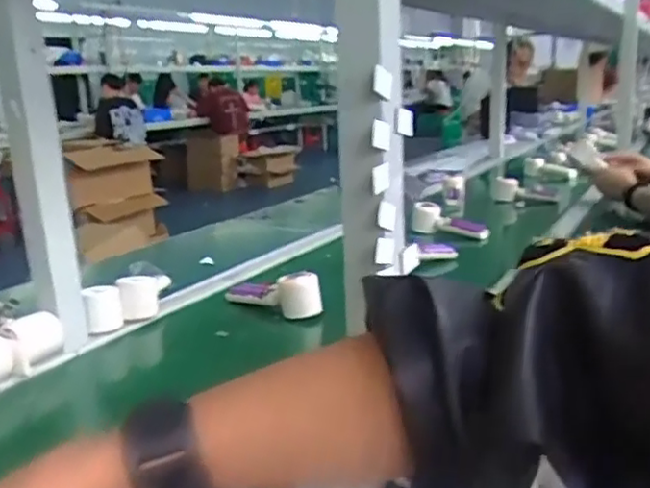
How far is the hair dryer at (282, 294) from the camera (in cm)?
92.2
